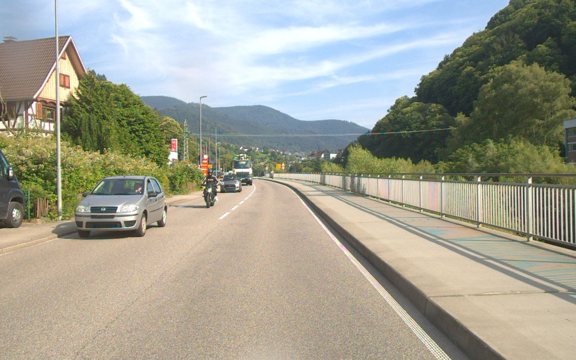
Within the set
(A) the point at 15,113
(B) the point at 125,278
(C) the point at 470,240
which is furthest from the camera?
(A) the point at 15,113

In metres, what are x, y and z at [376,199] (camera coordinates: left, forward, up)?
(-4.01, 23.69, -0.84)

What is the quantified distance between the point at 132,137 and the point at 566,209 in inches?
1431

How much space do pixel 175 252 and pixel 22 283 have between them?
3.30 m

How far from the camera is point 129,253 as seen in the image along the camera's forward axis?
10043 mm

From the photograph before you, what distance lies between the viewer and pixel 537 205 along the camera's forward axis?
31.2 ft

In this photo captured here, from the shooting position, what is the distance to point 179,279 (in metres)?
7.52

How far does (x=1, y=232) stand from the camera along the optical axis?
12.8 meters

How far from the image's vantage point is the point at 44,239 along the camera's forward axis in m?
11.9

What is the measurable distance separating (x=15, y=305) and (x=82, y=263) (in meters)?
3.00

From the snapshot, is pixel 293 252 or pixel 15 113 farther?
pixel 15 113

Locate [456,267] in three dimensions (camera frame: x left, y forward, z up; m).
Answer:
(-2.35, 7.34, -1.17)

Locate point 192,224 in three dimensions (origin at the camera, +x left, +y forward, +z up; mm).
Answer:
(2916, 15929, -1293)

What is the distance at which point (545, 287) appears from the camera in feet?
19.8

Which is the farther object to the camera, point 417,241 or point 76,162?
point 76,162

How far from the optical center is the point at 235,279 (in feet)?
24.7

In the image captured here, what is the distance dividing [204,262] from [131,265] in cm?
121

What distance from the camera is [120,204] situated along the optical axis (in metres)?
13.0

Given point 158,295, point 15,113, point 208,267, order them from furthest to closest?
point 15,113, point 208,267, point 158,295

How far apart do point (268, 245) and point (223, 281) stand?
3659 mm

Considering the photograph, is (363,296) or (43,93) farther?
(43,93)

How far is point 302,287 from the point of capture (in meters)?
7.09

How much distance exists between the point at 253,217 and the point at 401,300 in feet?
40.1
